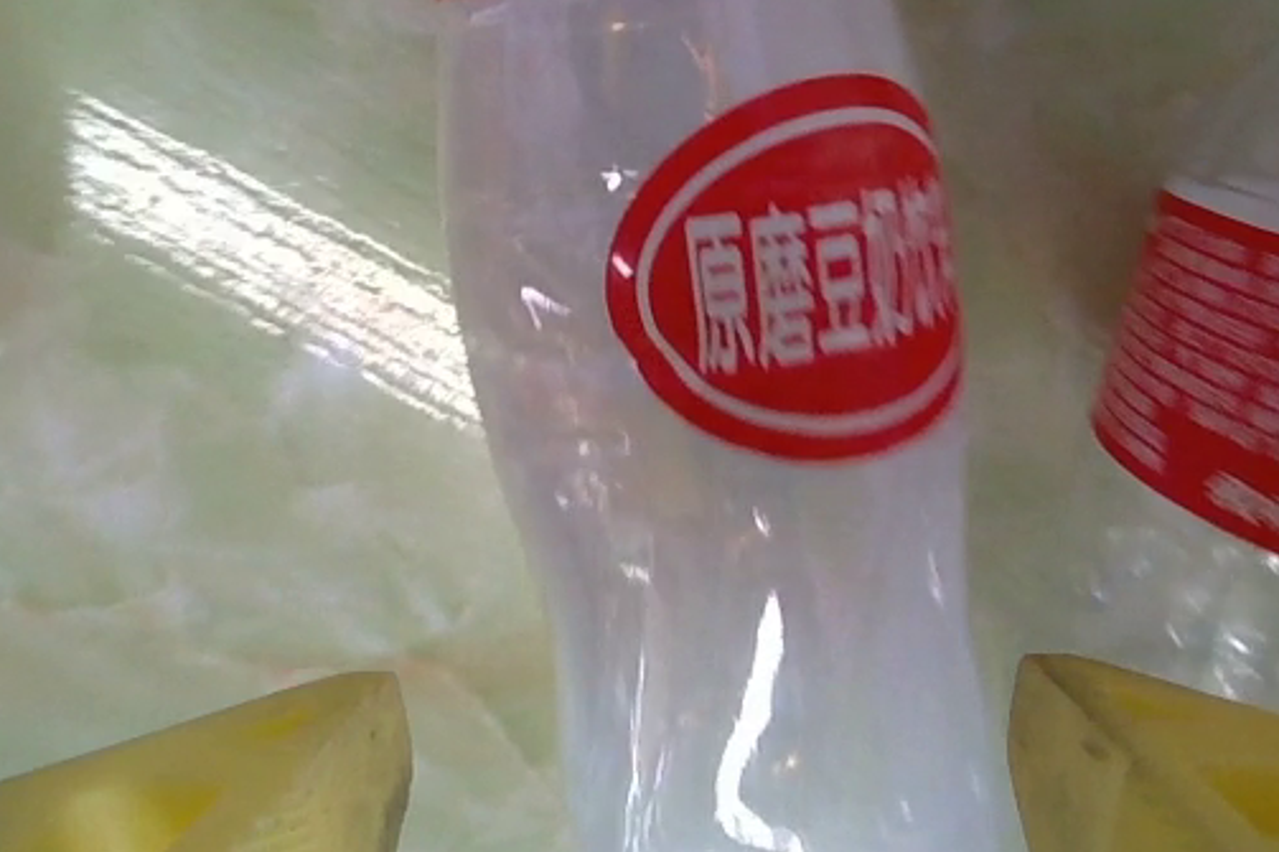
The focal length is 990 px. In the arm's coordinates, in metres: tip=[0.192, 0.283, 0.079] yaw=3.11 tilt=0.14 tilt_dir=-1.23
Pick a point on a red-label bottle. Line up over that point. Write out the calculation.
Red-label bottle: at (723, 527)
Spot straight below the gripper: (709, 712)
Gap right in the image ≈ 0.001 m
Gap up in the image ≈ 0.018 m
Image right, in the arm's axes = (cos(yaw), sin(yaw)) = (cos(3.11), sin(3.11)) = (-1.000, 0.032)
Image up, in the arm's axes = (-sin(yaw), cos(yaw)) = (-0.032, -1.000)
Move = gap right × image right + gap up × image up = 0.001 × (-1.000, 0.032) + 0.018 × (-0.032, -1.000) = (-0.002, -0.018) m
Target = tip + move = (0.192, 0.283) + (-0.002, -0.018) = (0.190, 0.265) m
Length of the move = √((-0.002)² + (-0.018)²) = 0.018 m
Lined up before moving (within 0.02 m)? 0.018 < 0.02, so yes
